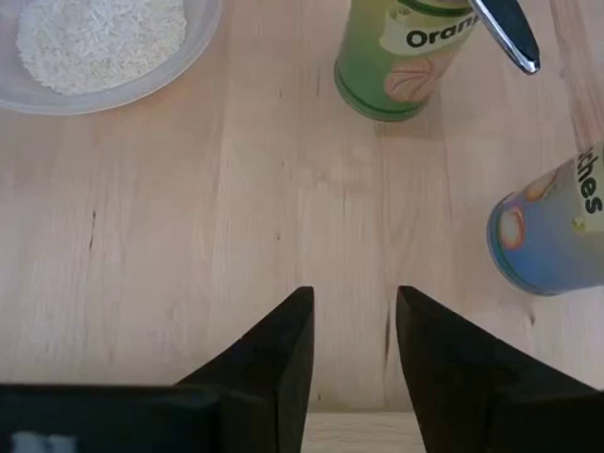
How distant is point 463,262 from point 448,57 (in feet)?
0.379

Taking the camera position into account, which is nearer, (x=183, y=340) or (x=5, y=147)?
(x=183, y=340)

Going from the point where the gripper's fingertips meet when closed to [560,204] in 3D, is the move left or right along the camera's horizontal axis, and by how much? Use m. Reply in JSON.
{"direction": "right", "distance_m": 0.105}

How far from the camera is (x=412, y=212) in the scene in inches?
9.67

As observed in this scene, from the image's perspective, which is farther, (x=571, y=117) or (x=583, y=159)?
(x=571, y=117)

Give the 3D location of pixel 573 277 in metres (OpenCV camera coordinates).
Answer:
(0.135, 0.025, 0.197)

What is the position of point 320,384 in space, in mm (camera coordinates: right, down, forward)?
(10, 83, 213)

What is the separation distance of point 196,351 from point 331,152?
13.9 centimetres

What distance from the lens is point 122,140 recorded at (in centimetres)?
24.4

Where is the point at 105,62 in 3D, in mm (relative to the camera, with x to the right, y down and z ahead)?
(-115, -96, 242)

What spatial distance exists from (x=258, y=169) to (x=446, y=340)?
189mm

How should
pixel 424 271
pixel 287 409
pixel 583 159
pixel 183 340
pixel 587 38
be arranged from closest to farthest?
pixel 287 409 < pixel 583 159 < pixel 183 340 < pixel 424 271 < pixel 587 38

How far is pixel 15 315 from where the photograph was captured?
0.212 m

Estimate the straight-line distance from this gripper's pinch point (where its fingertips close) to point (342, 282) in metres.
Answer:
0.122

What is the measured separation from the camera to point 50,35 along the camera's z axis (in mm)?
247

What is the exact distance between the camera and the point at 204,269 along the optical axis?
0.226 m

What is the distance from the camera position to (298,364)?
0.248 feet

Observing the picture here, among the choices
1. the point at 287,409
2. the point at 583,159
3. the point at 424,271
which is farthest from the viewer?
the point at 424,271

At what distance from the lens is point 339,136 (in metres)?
0.256

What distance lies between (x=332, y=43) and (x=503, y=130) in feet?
0.424

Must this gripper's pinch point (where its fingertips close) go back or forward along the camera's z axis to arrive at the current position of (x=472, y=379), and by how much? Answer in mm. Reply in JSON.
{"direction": "back", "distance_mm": 46}

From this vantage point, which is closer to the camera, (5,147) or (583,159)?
(583,159)

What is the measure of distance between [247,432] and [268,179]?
0.207m

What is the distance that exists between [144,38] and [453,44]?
178 mm

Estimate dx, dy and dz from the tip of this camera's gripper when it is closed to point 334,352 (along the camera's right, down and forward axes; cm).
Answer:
(0.4, 4.8, 11.0)

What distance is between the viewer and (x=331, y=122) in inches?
10.19

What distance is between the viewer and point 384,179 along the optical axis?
9.86 inches
